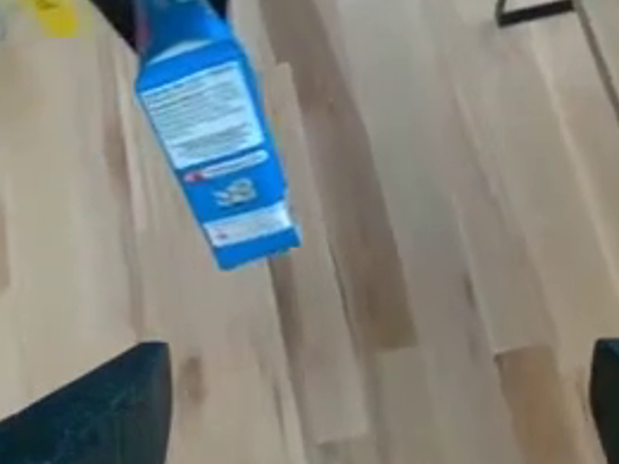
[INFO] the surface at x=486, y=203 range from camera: 536 millimeters
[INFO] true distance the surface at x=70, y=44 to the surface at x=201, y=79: 379 millimeters
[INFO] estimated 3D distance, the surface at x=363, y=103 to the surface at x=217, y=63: 305 millimeters
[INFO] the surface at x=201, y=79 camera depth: 280 millimeters
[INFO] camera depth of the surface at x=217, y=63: 277 millimeters
